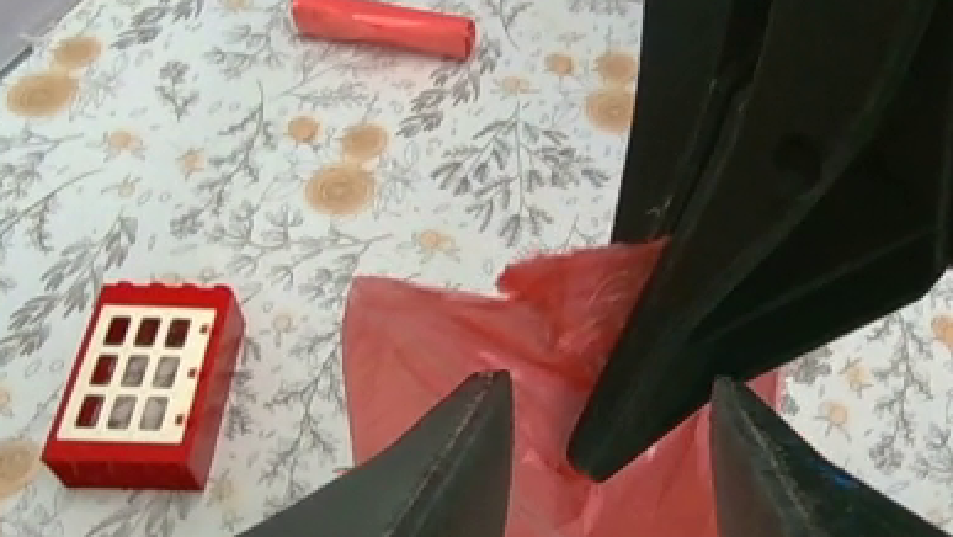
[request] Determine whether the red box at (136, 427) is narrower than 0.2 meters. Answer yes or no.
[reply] Yes
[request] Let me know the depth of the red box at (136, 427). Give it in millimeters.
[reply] 434 millimeters
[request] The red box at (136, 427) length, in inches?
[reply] 3.9 inches
